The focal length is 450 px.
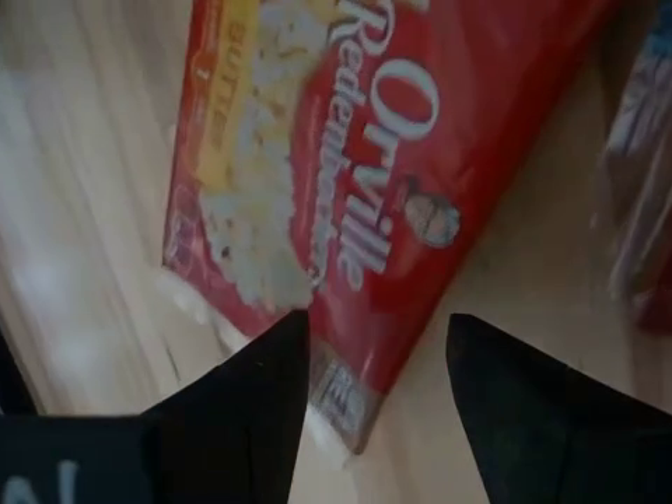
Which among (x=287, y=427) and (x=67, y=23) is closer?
(x=287, y=427)

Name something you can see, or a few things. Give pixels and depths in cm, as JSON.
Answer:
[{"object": "bag", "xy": [315, 184], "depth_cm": 10.7}]

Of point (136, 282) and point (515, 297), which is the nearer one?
point (515, 297)

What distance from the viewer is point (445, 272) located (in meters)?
0.095

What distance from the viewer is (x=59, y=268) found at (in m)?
0.230

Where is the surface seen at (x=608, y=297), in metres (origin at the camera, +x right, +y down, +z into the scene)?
(0.059, 0.010, 0.097)

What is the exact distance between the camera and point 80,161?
19.0 cm

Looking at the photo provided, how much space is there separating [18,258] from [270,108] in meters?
0.223

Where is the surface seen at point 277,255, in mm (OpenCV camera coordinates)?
(-15, 1, 122)

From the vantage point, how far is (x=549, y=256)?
0.332 feet

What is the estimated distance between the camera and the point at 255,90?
111 mm

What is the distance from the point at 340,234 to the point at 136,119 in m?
0.101

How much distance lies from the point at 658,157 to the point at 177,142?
120mm

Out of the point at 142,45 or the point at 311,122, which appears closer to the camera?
the point at 311,122

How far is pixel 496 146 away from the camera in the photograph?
82 millimetres

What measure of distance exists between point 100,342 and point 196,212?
0.434 ft

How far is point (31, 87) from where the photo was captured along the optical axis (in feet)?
0.638

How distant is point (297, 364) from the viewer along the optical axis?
0.086 meters
